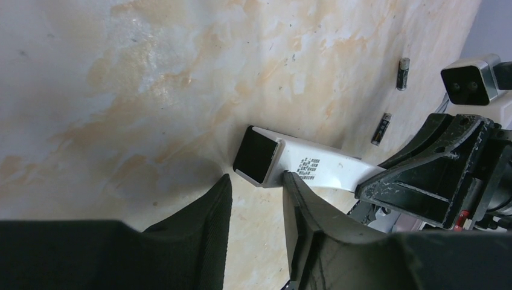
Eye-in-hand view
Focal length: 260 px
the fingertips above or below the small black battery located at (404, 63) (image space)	below
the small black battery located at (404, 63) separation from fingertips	24 cm
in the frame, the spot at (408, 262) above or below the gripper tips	below
